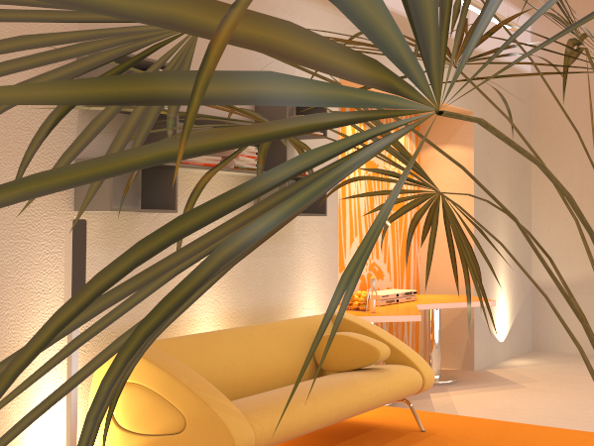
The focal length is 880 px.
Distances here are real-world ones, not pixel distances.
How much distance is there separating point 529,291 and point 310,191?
9.83 m

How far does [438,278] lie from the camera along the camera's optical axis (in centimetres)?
900

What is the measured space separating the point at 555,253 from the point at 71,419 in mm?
7283

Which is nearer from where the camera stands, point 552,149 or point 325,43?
point 325,43

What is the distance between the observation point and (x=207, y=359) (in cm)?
471

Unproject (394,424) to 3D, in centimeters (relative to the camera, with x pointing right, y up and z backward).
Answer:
(63, -131, -576)

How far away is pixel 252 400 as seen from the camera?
444 centimetres

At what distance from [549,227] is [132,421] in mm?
7051

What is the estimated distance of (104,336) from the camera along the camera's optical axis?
15.2ft

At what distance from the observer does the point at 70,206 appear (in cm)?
442

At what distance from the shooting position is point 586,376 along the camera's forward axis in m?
8.47

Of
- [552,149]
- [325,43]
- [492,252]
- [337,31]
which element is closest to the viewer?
[325,43]

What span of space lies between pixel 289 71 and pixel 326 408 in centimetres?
250

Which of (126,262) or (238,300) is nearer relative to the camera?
(126,262)

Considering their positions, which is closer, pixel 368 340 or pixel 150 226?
pixel 150 226

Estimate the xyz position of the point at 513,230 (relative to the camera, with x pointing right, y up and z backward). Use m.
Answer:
(2.41, -0.08, -9.73)

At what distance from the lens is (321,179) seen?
75 cm

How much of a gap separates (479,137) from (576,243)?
80.0 inches

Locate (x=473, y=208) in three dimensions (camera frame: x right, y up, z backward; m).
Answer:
(1.78, 0.14, -8.79)

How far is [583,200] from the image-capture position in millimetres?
9917

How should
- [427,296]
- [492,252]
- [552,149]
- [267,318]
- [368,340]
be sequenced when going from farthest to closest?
[552,149]
[492,252]
[427,296]
[267,318]
[368,340]

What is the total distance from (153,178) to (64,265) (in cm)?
88

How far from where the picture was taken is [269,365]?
16.9 feet
